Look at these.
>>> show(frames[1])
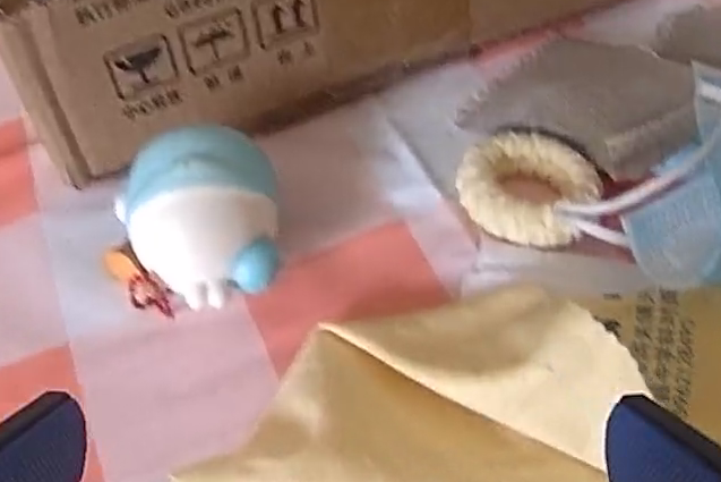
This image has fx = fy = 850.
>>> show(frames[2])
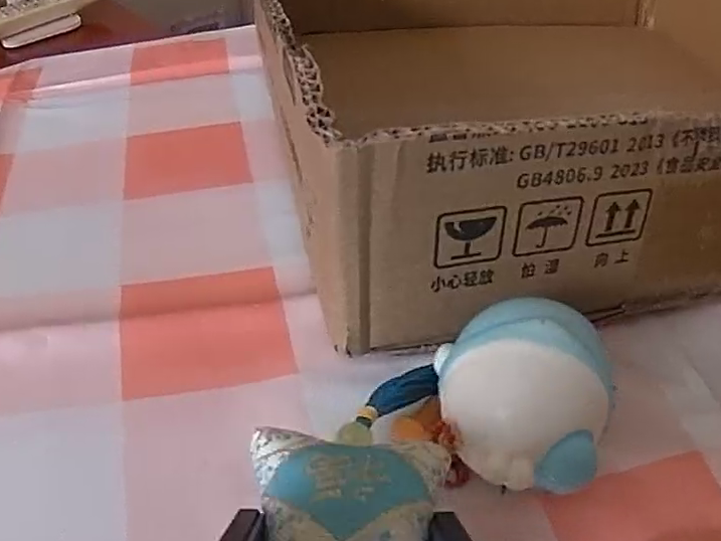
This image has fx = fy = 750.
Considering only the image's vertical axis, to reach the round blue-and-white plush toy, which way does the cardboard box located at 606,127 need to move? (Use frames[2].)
Down

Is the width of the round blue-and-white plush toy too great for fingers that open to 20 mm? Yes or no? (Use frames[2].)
Yes

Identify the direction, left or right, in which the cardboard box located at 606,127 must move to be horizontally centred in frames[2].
Left

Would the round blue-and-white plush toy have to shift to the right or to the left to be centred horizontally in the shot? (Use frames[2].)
Left

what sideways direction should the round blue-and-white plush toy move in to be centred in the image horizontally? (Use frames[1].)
Right

